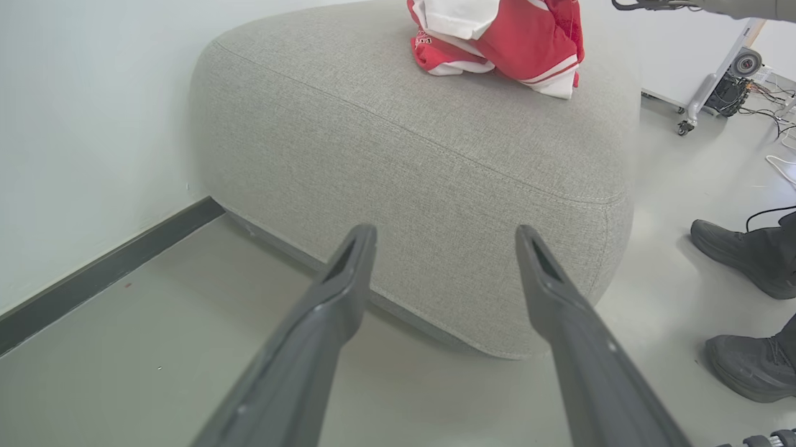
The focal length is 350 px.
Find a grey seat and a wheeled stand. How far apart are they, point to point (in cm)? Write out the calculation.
Grey seat: pixel (410, 136), depth ~ 34.7 cm
Wheeled stand: pixel (703, 94), depth ~ 145.1 cm
Offset across the image ~ 123.6 cm
Depth offset = 145.1 - 34.7 = 110.4 cm
Distance = sqrt(offset across the image**2 + depth offset**2) = sqrt(123.6**2 + 110.4**2) = 165.7 cm
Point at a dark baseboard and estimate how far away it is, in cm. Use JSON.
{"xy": [88, 280], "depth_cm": 44.9}
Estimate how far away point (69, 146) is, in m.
0.37
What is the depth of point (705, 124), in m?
1.65
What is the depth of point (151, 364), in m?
0.42
